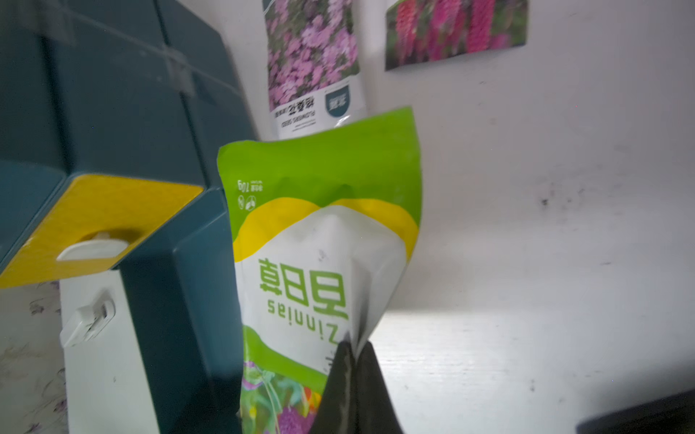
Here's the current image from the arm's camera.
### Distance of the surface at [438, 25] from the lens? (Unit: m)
0.188 metres.

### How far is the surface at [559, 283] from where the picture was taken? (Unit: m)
0.159 metres.

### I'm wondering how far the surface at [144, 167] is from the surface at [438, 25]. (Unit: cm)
22.5 centimetres.

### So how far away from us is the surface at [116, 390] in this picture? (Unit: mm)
399 millimetres.

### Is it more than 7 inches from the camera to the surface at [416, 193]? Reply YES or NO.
NO.

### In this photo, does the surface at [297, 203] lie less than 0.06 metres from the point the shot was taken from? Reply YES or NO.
NO.

